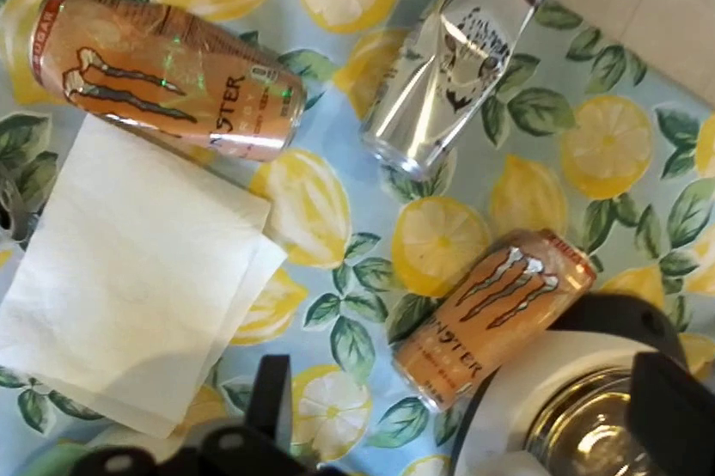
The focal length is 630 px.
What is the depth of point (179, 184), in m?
0.422
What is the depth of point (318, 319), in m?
0.466
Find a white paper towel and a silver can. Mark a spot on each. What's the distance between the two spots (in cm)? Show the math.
White paper towel: at (153, 261), depth ≈ 43.2 cm
Silver can: at (450, 65), depth ≈ 38.2 cm
Difference across the image ≈ 22.7 cm
Depth difference = 43.2 − 38.2 = 5.0 cm
Straight-line distance = √(difference across the image² + depth difference²) = √(22.7² + 5.0²) = 23.2 cm
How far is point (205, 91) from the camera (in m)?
0.364
